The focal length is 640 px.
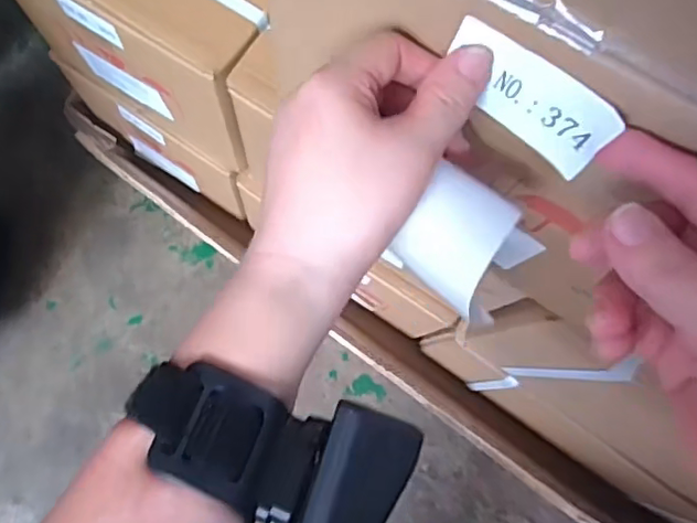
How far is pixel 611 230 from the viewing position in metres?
0.23

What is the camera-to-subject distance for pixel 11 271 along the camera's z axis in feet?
3.33

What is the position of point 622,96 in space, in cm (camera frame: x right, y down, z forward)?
(9.5, -5.9, 23.5)

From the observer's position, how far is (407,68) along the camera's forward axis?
0.863 feet

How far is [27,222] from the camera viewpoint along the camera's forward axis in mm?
1027

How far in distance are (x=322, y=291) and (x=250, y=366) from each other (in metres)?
0.04

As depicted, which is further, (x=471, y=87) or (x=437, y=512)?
(x=437, y=512)

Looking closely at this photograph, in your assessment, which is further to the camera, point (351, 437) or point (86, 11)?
point (86, 11)

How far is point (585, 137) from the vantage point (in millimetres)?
253

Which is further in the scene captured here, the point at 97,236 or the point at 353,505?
the point at 97,236

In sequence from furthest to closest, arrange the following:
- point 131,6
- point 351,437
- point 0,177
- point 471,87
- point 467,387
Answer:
point 0,177
point 467,387
point 131,6
point 471,87
point 351,437

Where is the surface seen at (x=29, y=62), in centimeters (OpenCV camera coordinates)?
(-55.4, -34.3, 100.7)

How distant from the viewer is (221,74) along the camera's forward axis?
1.597 ft

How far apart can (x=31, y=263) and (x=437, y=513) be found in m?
0.76

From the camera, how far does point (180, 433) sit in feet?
0.65

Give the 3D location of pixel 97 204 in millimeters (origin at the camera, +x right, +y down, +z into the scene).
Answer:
(-445, -99, 1073)

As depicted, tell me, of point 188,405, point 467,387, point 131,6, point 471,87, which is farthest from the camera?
point 467,387

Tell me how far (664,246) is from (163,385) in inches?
6.60

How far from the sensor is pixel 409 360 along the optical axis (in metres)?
0.89

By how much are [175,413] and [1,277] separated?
0.96m

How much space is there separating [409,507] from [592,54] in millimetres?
889

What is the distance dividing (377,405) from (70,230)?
599 millimetres

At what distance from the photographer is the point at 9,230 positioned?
1.01 metres
